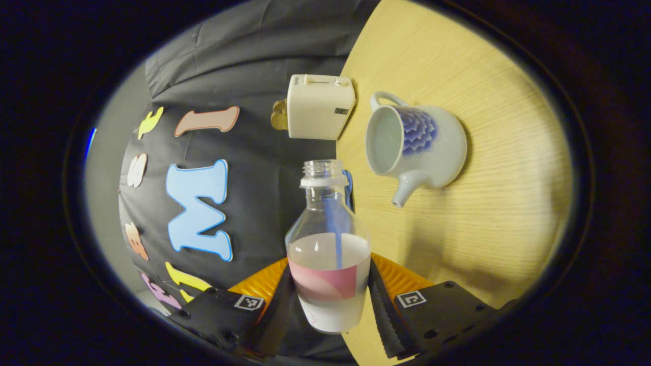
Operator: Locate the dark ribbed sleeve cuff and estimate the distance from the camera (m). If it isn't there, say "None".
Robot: None
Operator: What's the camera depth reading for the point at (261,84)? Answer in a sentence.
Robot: That's 0.567 m.
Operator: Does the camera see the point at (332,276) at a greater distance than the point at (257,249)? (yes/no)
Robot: No.
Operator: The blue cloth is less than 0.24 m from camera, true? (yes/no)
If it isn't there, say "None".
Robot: None
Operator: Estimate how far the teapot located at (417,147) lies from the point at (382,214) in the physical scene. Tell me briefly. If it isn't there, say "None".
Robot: Estimated: 0.199 m.
